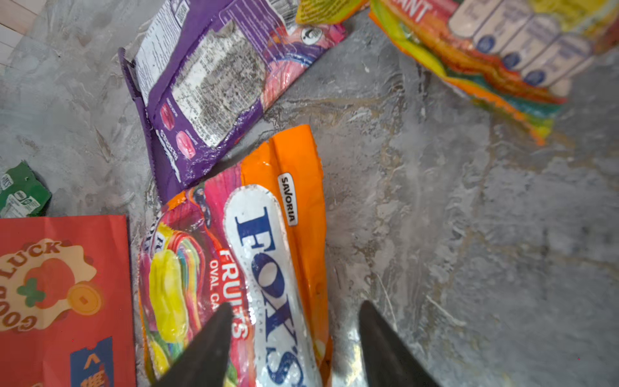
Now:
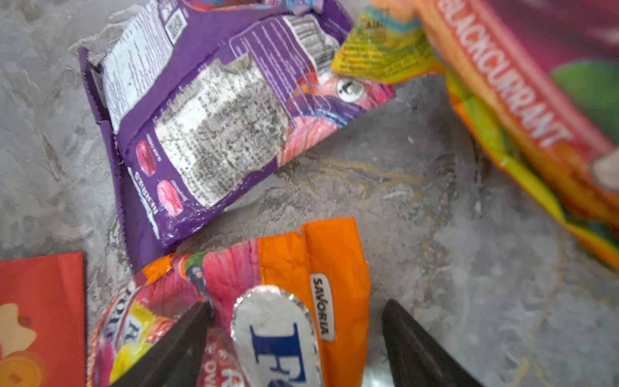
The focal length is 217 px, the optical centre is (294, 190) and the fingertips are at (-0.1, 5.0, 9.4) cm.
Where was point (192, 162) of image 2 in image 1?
[199, 112]
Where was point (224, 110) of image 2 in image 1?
[219, 66]
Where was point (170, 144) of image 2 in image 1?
[183, 101]
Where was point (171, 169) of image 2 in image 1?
[185, 120]
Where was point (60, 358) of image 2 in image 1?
[113, 290]
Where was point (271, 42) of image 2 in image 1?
[249, 9]
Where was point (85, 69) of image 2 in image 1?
[123, 64]
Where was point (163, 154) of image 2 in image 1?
[179, 110]
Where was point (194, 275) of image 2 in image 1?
[198, 194]
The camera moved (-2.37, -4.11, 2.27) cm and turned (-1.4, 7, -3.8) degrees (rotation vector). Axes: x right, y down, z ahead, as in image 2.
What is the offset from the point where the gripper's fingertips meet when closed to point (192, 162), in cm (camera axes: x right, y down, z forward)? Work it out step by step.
In image 1: (199, 112)
Lens distortion: small
Without the rotation = (199, 112) rotated by (1.4, -7, 3.8) degrees = (170, 93)
Shift in y = 93 − 162 = -69 px
Pixels from centre = 93 − 190 = -97 px
Depth = (focal length × move down − pixels from centre × move ahead) ÷ shift = (217 × (-4.11) − (-97) × 2.27) ÷ (-69) = (-891.87 − (-220.19)) ÷ (-69) = -671.68 ÷ (-69) = 9.7 cm
Right of the camera = (x − centre x) × depth ÷ focal length = (192 − 294) × 9.7 ÷ 217 = -4.6 cm
Down from the camera = (y − centre y) × depth ÷ focal length = (162 − 190) × 9.7 ÷ 217 = -1.3 cm
From the fingertips = (right, down, depth) − fingertips = (-4.6, -1.3, 9.7) − (-0.1, 5.0, 9.4) = (-4.5, -6.3, 0.3) cm
Is that point where the fingertips would close? no
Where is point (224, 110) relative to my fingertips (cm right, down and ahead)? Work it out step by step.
In image 1: (219, 66)
Lens distortion: small, but non-square pixels can throw off triangulation
Depth ≈ 9.8 cm
Right of the camera ≈ -3.1 cm
Down from the camera ≈ -3.4 cm
From the fingertips = (right, down, depth) − fingertips = (-3.1, -3.4, 9.8) − (-0.1, 5.0, 9.4) = (-3.0, -8.4, 0.4) cm
Is that point where the fingertips would close? no
